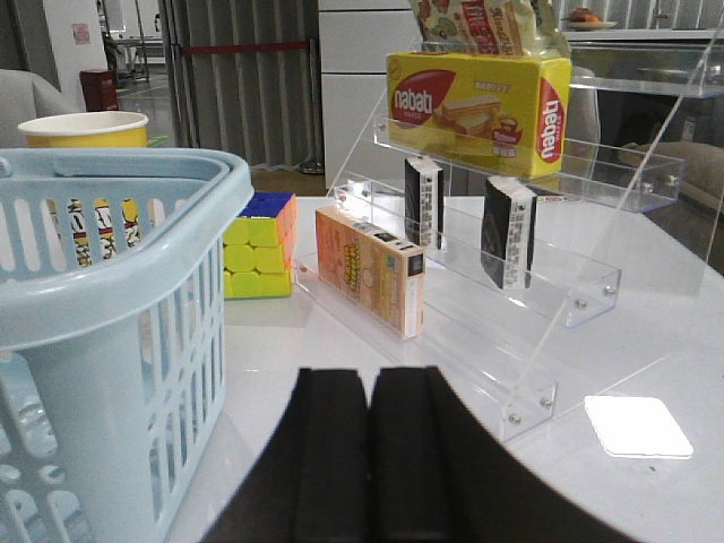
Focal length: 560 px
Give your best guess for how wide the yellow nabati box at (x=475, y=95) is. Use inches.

My estimate is 3.6 inches.

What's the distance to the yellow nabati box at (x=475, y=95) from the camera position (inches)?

It's 18.6 inches away.

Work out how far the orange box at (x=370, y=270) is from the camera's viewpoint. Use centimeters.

Approximately 51.2 centimeters.

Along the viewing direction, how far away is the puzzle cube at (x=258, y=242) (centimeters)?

55.1 centimeters or so.

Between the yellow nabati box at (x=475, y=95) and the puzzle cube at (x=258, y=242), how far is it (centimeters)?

24.5 centimeters

